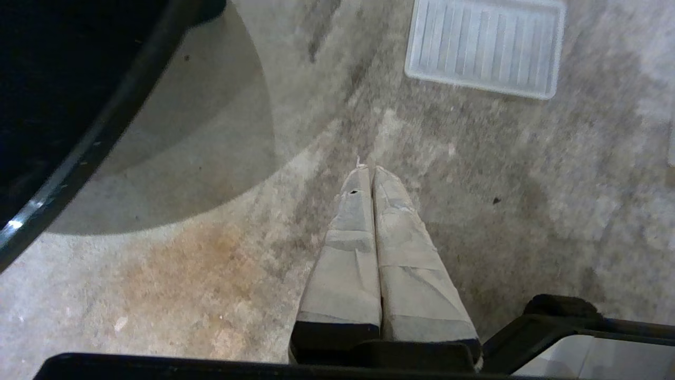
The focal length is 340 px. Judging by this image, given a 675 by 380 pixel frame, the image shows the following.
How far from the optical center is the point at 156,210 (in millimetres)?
608

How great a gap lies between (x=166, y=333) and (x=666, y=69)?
1.011m

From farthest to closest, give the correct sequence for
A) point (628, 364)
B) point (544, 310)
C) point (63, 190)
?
1. point (544, 310)
2. point (628, 364)
3. point (63, 190)

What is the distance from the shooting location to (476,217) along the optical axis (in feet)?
1.967

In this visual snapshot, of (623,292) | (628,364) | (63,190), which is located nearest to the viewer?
(63,190)

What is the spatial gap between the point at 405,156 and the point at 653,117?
0.453m

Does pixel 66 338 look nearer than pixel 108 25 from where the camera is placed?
No

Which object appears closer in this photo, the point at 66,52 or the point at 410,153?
the point at 66,52

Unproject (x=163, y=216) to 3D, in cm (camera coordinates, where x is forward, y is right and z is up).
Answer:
(60.7, -31.0, -3.5)

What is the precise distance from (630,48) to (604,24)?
2.58 inches

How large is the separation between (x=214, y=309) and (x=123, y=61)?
50.8 centimetres

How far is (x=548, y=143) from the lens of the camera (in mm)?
607

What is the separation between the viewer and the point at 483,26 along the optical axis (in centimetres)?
62.4

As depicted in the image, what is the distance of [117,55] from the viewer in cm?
17.3

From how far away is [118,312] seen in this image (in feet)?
1.954

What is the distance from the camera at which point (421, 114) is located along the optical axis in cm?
61.4

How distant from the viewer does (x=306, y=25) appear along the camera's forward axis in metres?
0.630

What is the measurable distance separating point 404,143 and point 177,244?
0.441 meters

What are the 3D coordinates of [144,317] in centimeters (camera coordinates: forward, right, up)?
(59.4, -33.8, -21.2)

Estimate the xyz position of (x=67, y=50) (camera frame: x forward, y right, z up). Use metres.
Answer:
(0.174, -0.139, 0.075)

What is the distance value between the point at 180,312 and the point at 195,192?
0.211 metres

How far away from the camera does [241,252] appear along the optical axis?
60.0 centimetres
